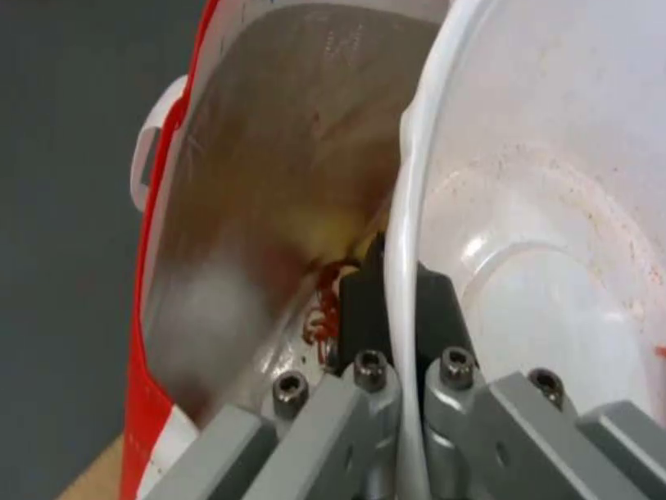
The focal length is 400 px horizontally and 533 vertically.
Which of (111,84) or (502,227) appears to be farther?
(111,84)

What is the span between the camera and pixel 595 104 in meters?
0.173

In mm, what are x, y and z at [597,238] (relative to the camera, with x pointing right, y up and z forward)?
(126, 4, 183)

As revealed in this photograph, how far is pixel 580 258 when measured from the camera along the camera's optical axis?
0.597 ft

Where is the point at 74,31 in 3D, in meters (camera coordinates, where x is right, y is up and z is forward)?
(-0.267, 0.169, 0.426)

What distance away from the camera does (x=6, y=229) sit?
0.336m

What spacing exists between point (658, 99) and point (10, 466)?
419mm

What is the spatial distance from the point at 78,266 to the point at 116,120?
0.124m

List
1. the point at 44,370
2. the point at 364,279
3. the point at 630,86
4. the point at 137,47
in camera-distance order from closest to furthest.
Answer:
the point at 364,279
the point at 630,86
the point at 44,370
the point at 137,47

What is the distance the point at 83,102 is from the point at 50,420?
0.229 m

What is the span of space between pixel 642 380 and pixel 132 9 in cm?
53.2

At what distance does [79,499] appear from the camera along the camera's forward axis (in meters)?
0.292

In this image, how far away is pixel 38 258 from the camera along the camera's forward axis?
1.108 ft

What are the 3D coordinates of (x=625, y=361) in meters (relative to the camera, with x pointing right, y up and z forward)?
(0.134, -0.038, 0.174)

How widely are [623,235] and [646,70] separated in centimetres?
5.6

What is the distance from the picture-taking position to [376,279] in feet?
0.402

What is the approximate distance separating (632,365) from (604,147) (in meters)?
0.077

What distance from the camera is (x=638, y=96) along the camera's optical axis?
0.168 metres

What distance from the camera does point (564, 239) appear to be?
0.600 ft

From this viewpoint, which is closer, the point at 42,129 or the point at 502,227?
the point at 502,227

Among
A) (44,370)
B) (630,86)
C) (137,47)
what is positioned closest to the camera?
(630,86)

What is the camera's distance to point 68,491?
29.2cm

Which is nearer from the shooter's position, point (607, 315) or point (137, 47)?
point (607, 315)
